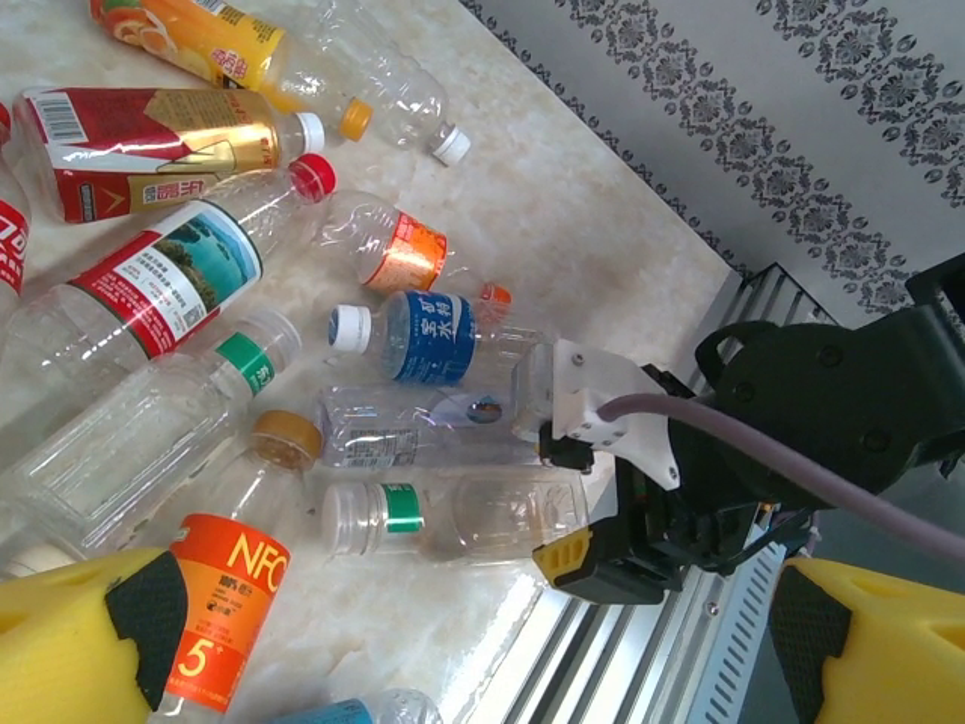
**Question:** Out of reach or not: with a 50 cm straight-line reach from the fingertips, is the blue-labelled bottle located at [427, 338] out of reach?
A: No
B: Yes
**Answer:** A

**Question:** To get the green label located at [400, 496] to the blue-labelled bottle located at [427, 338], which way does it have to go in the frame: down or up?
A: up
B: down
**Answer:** A

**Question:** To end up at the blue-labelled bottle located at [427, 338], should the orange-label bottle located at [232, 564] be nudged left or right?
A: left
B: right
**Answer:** B

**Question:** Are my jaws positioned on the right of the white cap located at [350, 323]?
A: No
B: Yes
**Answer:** B

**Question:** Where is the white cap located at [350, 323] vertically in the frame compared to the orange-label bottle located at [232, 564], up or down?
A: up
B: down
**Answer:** A

